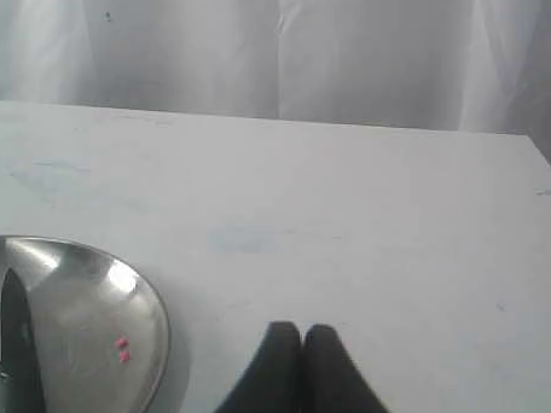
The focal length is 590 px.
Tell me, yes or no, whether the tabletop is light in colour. Yes, the tabletop is a pale whitish colour.
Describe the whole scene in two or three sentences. A pale, lightly marked tabletop fills most of the view, with a whitish sheet hanging behind it. At the lower left, a round silver metal dish holds two small pink pieces, and a dark object overlaps its left side. The dark tips of a gripper reach in from the bottom edge.
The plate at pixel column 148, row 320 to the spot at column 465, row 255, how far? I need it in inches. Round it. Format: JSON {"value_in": 10}
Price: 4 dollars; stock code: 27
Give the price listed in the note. 4 dollars
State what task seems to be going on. The gripper seems to be handling small pink pieces with the metal dish, though it is not clear whether it is adding or removing them.
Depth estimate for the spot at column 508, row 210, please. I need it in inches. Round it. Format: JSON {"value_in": 22}
